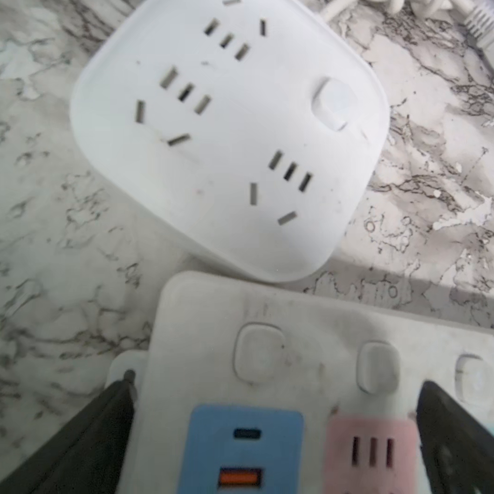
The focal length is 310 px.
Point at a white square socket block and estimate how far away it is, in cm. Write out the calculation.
Location: (228, 128)
Endpoints: (158, 219), (325, 23)
Size in pixels = √((325 - 158)² + (219 - 23)²) = 257 px
True size ≈ 9.3 cm
Depth = focal length · true size / size in pixels = 310 · 9.3 / 257 = 11.2 cm
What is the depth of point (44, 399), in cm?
9.8
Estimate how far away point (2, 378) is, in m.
0.095
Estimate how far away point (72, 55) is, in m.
0.118
